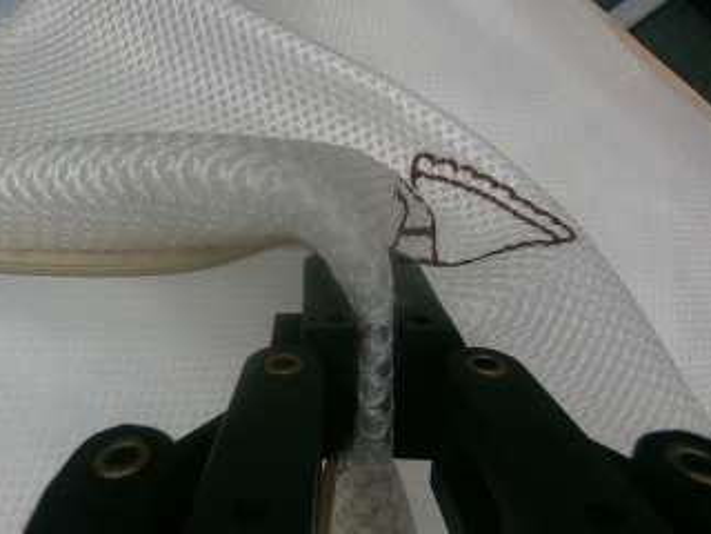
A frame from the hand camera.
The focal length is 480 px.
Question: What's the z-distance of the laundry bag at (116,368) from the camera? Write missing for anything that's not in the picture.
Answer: about 16.6 centimetres

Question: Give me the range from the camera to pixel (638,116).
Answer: about 27.6 centimetres

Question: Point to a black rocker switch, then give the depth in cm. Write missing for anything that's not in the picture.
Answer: missing

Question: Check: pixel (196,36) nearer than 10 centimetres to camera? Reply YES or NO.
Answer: NO

